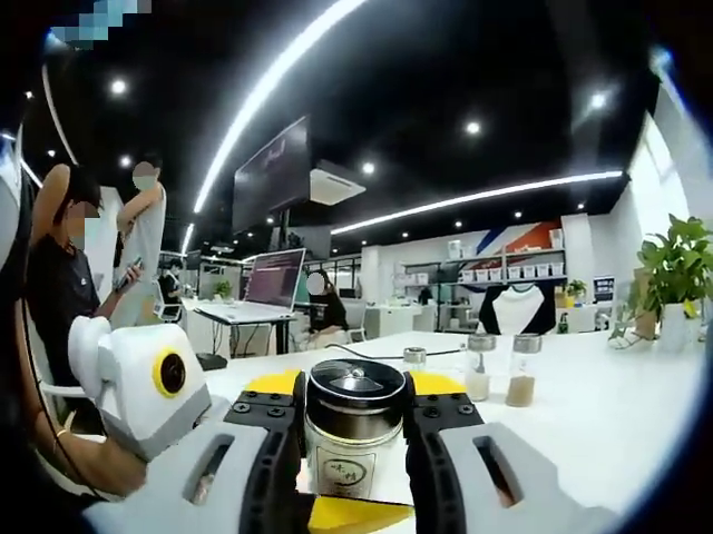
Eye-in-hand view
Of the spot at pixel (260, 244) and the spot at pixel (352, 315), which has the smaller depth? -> The spot at pixel (352, 315)
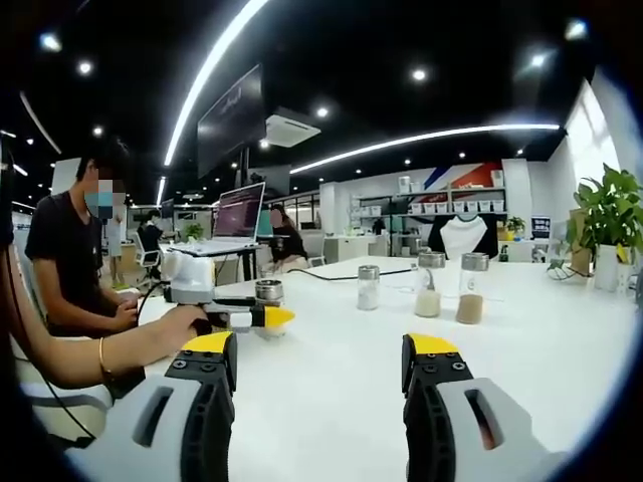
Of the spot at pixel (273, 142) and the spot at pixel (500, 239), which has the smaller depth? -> The spot at pixel (500, 239)
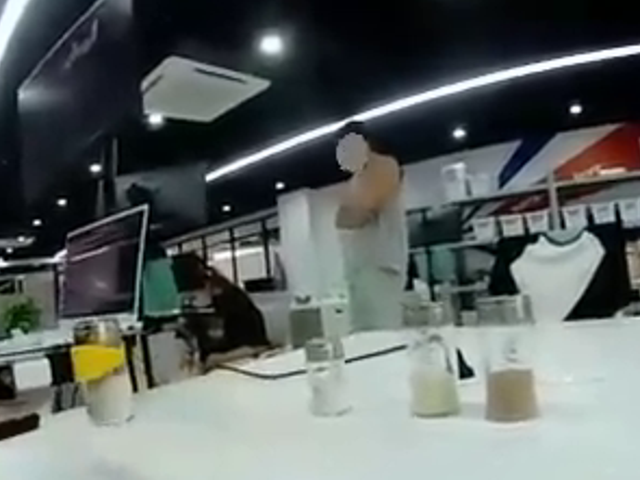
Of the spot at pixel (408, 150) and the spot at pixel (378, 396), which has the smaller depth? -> The spot at pixel (378, 396)
